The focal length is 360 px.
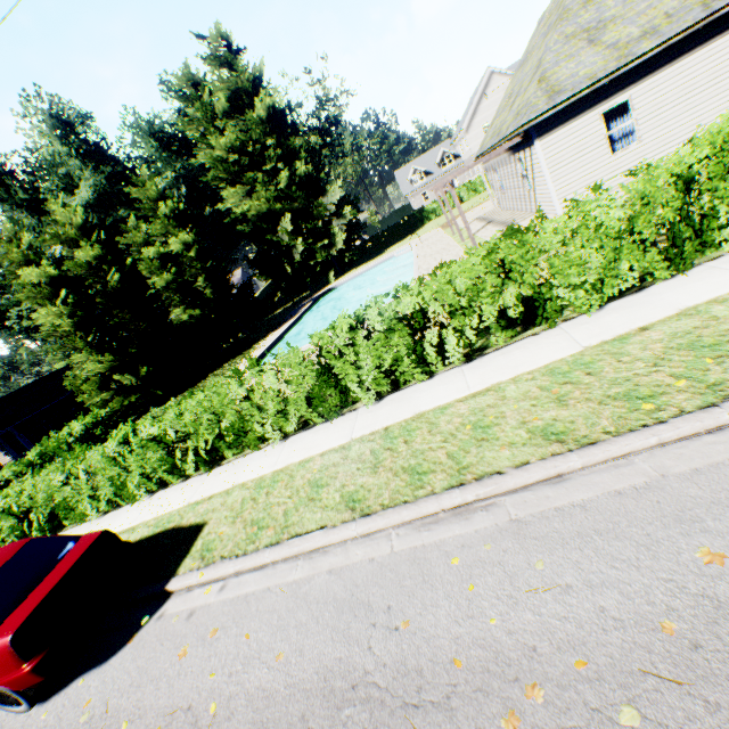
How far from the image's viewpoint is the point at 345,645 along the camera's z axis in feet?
11.1

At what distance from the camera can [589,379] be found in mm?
4699

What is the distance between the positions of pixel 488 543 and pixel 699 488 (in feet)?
5.96

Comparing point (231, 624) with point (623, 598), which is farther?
point (231, 624)

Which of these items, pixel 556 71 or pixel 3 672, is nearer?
pixel 3 672

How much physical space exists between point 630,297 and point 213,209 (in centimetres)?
6422

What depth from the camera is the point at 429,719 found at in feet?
8.50

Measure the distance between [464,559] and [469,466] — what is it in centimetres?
115

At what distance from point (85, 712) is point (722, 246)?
10.7m

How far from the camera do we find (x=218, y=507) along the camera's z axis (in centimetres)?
683

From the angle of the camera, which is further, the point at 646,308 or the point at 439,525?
the point at 646,308

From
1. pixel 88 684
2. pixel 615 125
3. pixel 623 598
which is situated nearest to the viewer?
pixel 623 598

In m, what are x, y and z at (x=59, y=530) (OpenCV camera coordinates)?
(-8.87, 4.82, 10.61)

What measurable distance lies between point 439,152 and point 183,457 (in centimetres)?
6177

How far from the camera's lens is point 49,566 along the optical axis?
521 centimetres

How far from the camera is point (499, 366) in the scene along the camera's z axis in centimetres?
615

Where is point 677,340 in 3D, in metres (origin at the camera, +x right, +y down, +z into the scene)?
(3.88, -0.30, 4.52)

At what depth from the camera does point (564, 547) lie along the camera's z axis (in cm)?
316

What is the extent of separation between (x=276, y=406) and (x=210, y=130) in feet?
123

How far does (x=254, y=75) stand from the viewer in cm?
3378

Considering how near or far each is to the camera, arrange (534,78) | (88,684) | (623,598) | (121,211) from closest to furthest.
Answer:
(623,598)
(88,684)
(534,78)
(121,211)

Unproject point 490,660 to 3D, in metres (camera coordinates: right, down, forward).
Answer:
(0.94, 2.20, 2.72)

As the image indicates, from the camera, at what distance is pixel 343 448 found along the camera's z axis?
6387 mm
